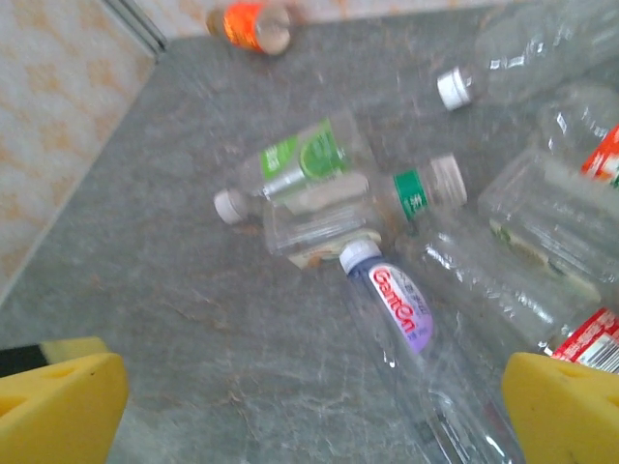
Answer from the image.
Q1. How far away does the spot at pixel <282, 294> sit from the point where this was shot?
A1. It's about 352 millimeters away.

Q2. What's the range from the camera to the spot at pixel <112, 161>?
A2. That's 588 millimeters.

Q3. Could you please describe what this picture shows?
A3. Several clear plastic bottles and a small orange-labelled container lie on a grey, stone-like surface beside patterned walls, with yellow gripper fingers visible at the lower edges.

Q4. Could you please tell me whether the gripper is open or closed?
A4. The gripper is open.

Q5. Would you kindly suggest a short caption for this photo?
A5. Plastic bottles scattered on a grey surface

